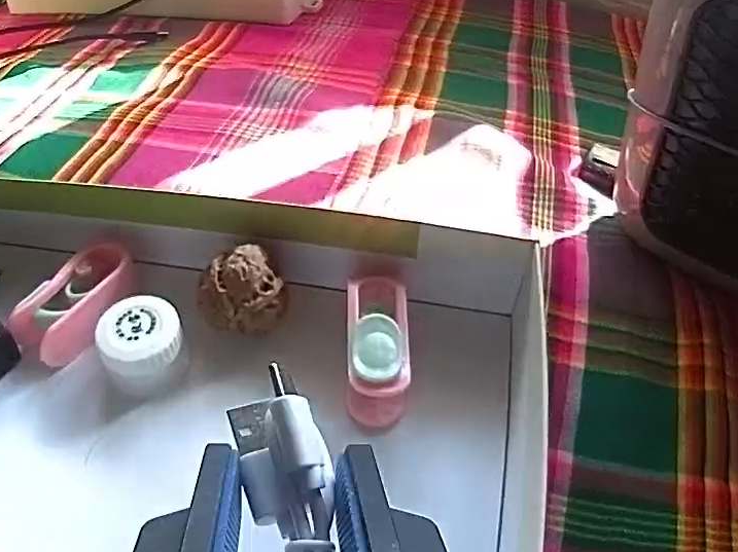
<question>Would nudging the camera leftward bring the box seen at column 36, row 494 closer to the middle of the view?</question>
<answer>yes</answer>
<question>In standard image coordinates, is the x value of the box seen at column 36, row 494 greater than half the image width?</question>
<answer>no</answer>
